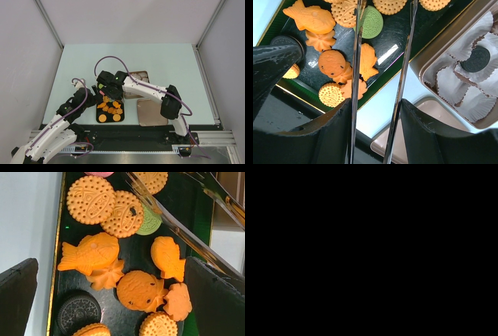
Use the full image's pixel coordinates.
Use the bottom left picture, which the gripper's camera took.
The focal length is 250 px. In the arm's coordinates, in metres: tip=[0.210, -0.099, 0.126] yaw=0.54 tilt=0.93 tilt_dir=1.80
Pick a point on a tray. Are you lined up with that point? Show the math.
Tray: at (134, 254)
Going straight down, the gripper lands at: (71, 249)
Error right in the image ≈ 0.075 m
Error up in the image ≈ -0.009 m
Image right, in the arm's axes = (cos(yaw), sin(yaw)) = (cos(0.54), sin(0.54)) = (0.858, 0.514)
Image up, in the arm's axes = (-sin(yaw), cos(yaw)) = (-0.514, 0.858)
Move = error right * image right + error up * image up = 0.075 * (0.858, 0.514) + (-0.009) * (-0.514, 0.858) = (0.069, 0.031) m
Target = tip + move = (0.210, -0.099) + (0.069, 0.031) = (0.279, -0.068) m
Distance to move = sqrt(0.069^2 + 0.031^2) = 0.076 m
Lined up (within 0.02 m)? 0.076 >= 0.02, so no
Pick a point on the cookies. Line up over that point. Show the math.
Cookies: at (124, 215)
Going straight down, the gripper lands at: (71, 249)
Error right in the image ≈ 0.054 m
Error up in the image ≈ 0.034 m
Image right, in the arm's axes = (cos(yaw), sin(yaw)) = (cos(0.54), sin(0.54)) = (0.858, 0.514)
Image up, in the arm's axes = (-sin(yaw), cos(yaw)) = (-0.514, 0.858)
Move = error right * image right + error up * image up = 0.054 * (0.858, 0.514) + 0.034 * (-0.514, 0.858) = (0.029, 0.057) m
Target = tip + move = (0.210, -0.099) + (0.029, 0.057) = (0.239, -0.042) m
Distance to move = sqrt(0.029^2 + 0.057^2) = 0.064 m
Already lined up (within 0.02 m)? 0.064 >= 0.02, so no
